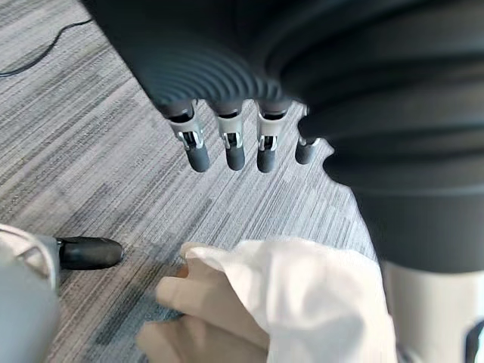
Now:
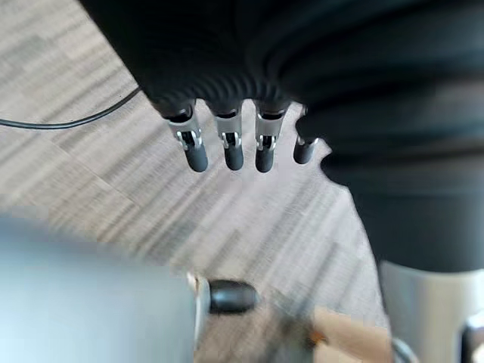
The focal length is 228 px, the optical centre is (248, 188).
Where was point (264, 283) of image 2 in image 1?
[134, 235]
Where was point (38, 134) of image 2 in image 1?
out of view
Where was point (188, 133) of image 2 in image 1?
on the gripper
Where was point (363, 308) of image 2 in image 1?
[225, 250]
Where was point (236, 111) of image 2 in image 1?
on the gripper
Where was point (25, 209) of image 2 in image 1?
out of view
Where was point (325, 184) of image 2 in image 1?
hidden
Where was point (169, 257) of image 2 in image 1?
[22, 212]
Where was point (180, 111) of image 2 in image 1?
on the gripper
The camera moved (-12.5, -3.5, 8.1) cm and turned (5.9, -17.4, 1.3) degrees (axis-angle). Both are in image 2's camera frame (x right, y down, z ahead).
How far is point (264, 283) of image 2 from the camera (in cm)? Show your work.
Same point in image 1: (134, 235)
Lens distortion: small
With the camera's turn undone = (134, 235) rotated by (-5.9, 17.4, -1.3) degrees = (211, 256)
Shift in x = 211 - 264 = -53 px
Pixels from centre = 211 - 248 = -37 px
Depth = (focal length × move right - pixels from centre × move ahead) / shift = (228 × (-12.5) - (-37) × 8.1) / (-53) = (-2850 - (-299.7)) / (-53) = -2550.3 / (-53) = 48.1 cm
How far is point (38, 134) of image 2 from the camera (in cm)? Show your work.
Same point in image 1: out of view, so can't triangulate
Depth ≈ 48.5 cm
